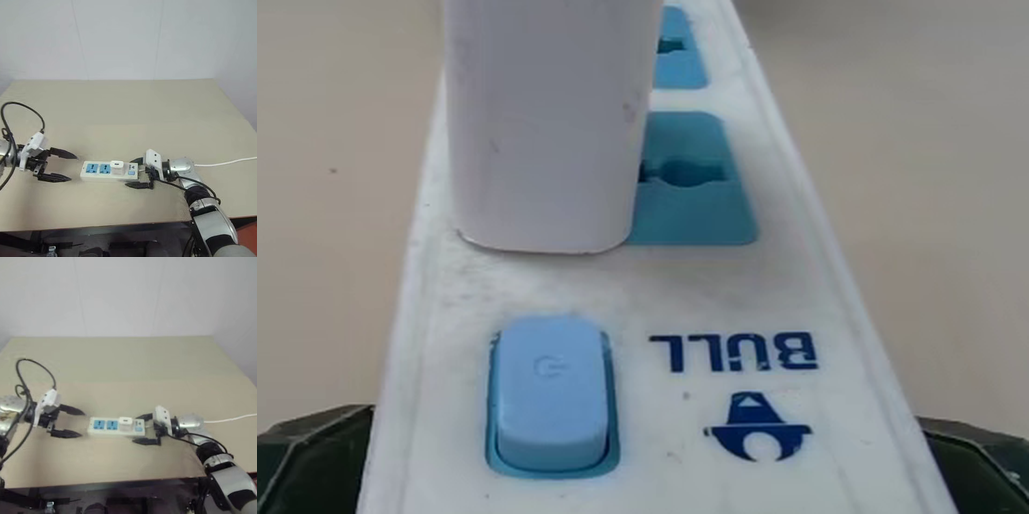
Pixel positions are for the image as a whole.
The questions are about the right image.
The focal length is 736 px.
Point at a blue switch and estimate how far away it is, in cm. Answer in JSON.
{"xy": [554, 397], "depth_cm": 7.3}
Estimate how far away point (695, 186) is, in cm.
9.9
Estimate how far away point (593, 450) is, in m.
0.07
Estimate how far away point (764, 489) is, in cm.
6.9
